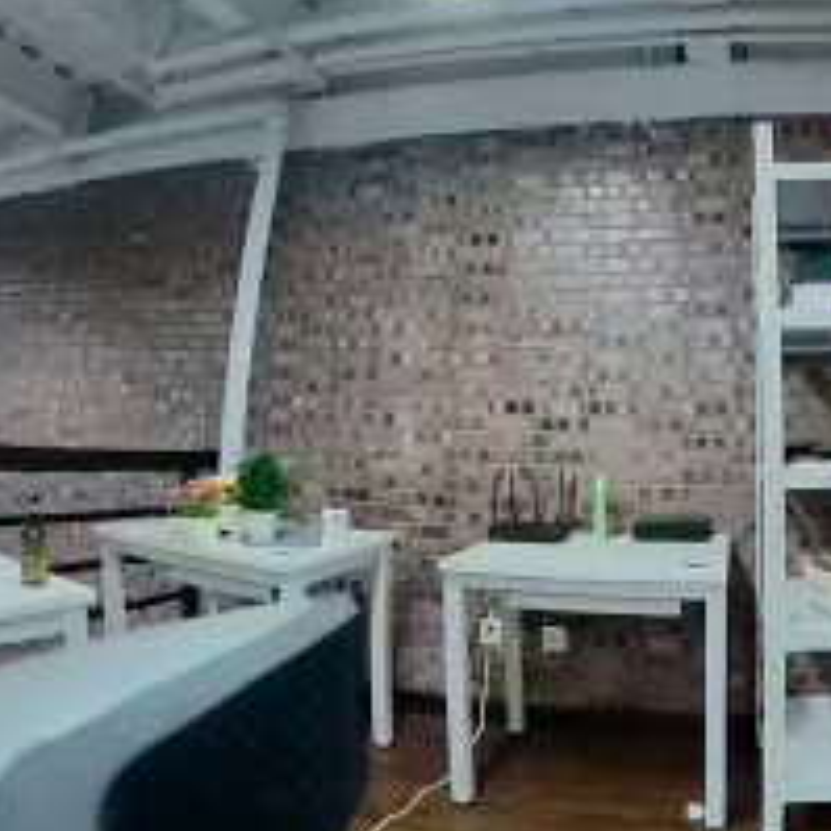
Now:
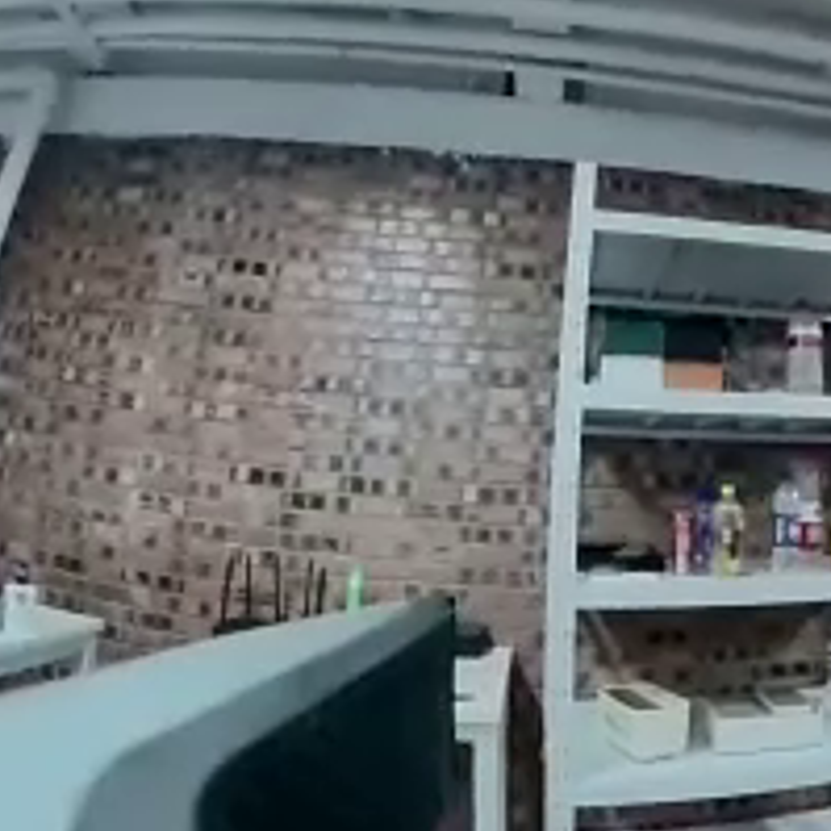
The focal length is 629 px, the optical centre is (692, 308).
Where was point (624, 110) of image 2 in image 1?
[788, 61]
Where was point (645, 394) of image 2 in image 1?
[830, 314]
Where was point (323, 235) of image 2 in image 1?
[541, 206]
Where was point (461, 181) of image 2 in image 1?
[651, 145]
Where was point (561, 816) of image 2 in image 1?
[775, 666]
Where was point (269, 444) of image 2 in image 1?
[518, 381]
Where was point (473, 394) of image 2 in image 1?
[683, 326]
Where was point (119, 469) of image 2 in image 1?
[394, 414]
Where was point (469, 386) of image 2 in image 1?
[679, 319]
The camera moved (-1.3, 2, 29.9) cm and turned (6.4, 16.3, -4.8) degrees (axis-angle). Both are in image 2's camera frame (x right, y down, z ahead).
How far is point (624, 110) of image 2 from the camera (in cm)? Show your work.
Same point in image 1: (788, 61)
Lens distortion: too large to triangulate
Estimated depth ≈ 232.3 cm
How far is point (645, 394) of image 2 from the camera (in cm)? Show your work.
Same point in image 1: (830, 314)
Lens distortion: small
Corrected for the turn = (830, 314) rotated by (-6.4, -16.3, 4.8) degrees = (645, 388)
Disparity in y = 388 - 394 = -6 px, too small to triangulate
Estimated depth ≈ 136.8 cm
